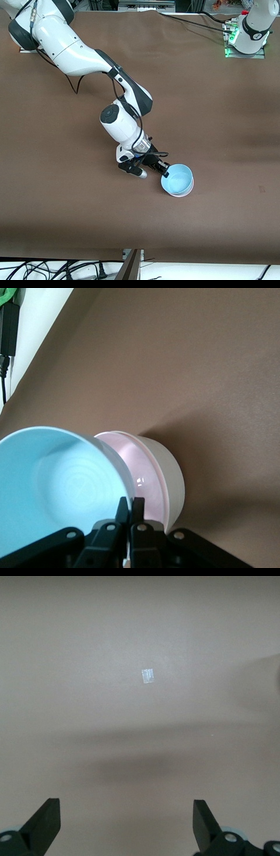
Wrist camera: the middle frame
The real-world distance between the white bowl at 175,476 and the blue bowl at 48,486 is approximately 4.5 inches.
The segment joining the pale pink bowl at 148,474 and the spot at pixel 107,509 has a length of 1.8 inches.
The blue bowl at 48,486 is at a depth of 7.8 inches.
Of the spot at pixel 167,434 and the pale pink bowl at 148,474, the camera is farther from the spot at pixel 167,434.
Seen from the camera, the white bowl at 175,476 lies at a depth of 8.2 inches.
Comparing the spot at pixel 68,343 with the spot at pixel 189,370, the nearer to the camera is the spot at pixel 189,370.
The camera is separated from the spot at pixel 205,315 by 8.2 inches.
